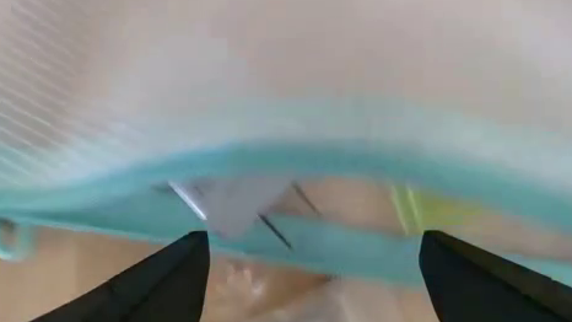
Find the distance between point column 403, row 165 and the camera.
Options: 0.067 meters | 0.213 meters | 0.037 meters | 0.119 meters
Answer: 0.119 meters
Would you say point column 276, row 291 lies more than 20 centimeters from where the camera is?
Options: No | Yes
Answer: No
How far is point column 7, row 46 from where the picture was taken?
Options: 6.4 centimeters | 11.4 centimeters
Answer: 11.4 centimeters
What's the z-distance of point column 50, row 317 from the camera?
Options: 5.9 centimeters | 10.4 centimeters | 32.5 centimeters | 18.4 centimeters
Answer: 5.9 centimeters
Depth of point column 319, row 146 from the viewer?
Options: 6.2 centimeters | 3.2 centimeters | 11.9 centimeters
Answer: 11.9 centimeters
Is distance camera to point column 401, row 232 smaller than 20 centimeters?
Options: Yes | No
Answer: Yes
